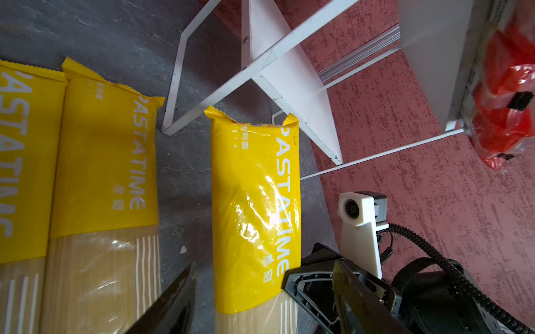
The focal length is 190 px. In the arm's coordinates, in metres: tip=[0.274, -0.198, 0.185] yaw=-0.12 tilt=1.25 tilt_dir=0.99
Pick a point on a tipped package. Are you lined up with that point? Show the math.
Tipped package: pixel (255, 202)
Going straight down, the gripper lands at: (136, 278)
Error right in the picture ≈ 0.025 m
Error up in the picture ≈ 0.049 m
Picture right, in the arm's axes = (cos(yaw), sin(yaw)) = (cos(-0.12), sin(-0.12)) = (0.993, -0.120)
Picture up, in the arm's axes = (-sin(yaw), cos(yaw)) = (0.120, 0.993)
Move = error right · picture right + error up · picture up = 0.025 · (0.993, -0.120) + 0.049 · (0.120, 0.993) = (0.031, 0.046) m
New position = tip + move = (0.274, -0.198) + (0.031, 0.046) = (0.305, -0.152) m
Length of the move = √(0.031² + 0.046²) = 0.055 m
Lined up (within 0.02 m)? 0.055 ≥ 0.02, so no
